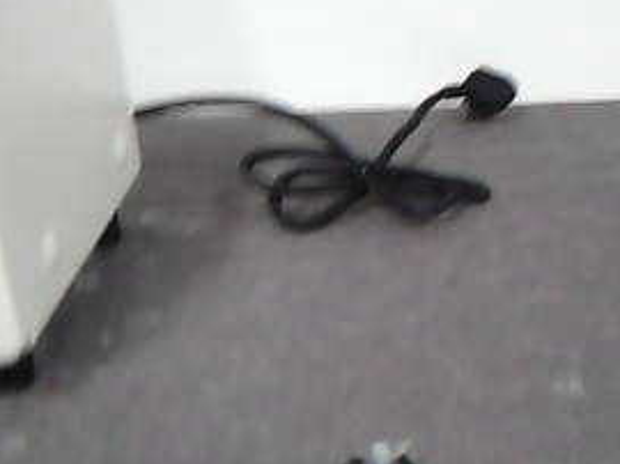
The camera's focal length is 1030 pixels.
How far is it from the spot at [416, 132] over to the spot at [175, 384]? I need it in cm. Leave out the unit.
33.5

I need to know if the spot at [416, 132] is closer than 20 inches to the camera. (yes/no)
no

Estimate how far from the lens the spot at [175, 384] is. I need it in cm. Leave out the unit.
44.7

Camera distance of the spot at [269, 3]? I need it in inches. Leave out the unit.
29.7

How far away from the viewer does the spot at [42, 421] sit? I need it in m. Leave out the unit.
0.427

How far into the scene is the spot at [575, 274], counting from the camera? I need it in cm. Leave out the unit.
51.9

